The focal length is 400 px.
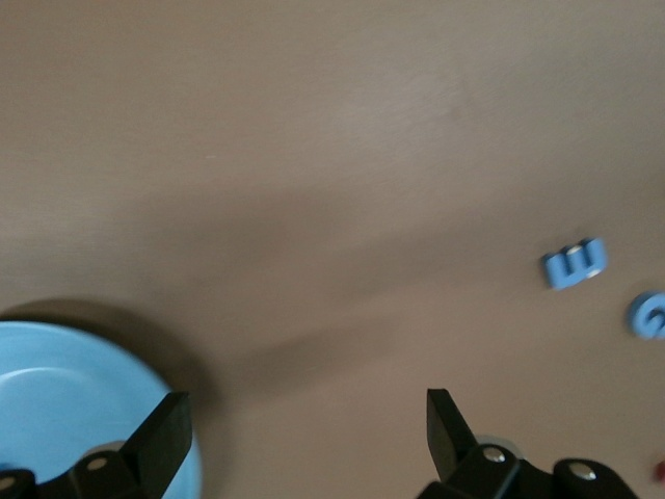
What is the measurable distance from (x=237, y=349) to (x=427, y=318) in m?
0.127

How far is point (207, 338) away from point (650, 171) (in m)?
0.308

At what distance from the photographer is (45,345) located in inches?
9.50

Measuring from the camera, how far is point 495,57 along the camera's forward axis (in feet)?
0.782

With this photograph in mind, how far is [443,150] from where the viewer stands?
247 millimetres

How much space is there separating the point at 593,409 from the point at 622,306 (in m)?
0.079

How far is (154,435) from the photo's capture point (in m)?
0.119

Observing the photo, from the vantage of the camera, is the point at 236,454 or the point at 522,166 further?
the point at 236,454

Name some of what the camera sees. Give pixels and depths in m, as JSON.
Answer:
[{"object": "blue plate", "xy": [62, 394], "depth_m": 0.252}]

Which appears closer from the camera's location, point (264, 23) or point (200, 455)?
point (264, 23)

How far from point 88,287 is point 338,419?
18.3cm

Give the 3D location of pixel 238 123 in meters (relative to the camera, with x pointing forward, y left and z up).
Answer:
(0.235, 0.056, 0.075)

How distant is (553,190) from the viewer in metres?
0.257

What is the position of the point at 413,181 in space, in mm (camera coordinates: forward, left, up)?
(249, -48, 43)

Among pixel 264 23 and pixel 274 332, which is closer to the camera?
pixel 264 23

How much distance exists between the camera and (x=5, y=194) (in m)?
0.233

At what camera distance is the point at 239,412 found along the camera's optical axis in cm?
27.0

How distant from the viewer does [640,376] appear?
0.289m
